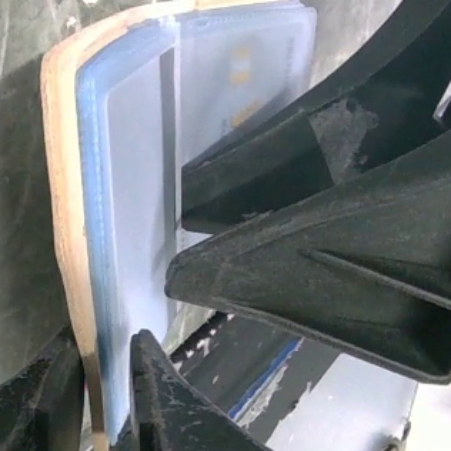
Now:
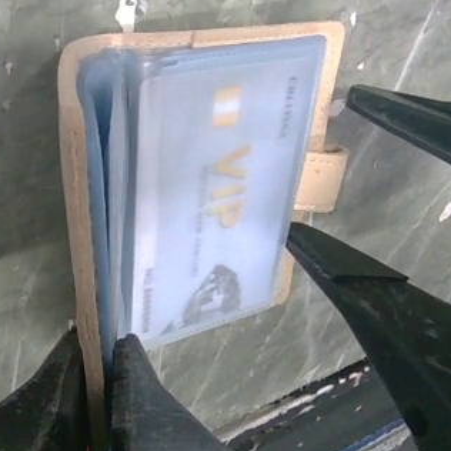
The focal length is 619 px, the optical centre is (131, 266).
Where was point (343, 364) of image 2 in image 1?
[186, 333]
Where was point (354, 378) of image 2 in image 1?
[203, 347]
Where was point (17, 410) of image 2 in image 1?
on the gripper
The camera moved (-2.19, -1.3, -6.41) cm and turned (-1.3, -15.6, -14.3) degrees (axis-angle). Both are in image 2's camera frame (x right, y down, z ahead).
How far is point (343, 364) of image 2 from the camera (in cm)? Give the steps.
Same point in image 1: (186, 333)
Lens distortion: small
With the camera's turn undone = (186, 333) rotated by (1.3, 15.6, 14.3) degrees = (344, 356)
Parallax in y = 356 - 364 = -8 px, too small to triangulate
Depth ≈ 29.7 cm
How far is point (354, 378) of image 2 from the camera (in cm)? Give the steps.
Same point in image 1: (203, 347)
Lens distortion: small
With the camera's turn undone = (203, 347) rotated by (1.3, 15.6, 14.3) degrees = (359, 376)
Parallax in x = 359 - 354 = 5 px, too small to triangulate
Depth ≈ 31.0 cm
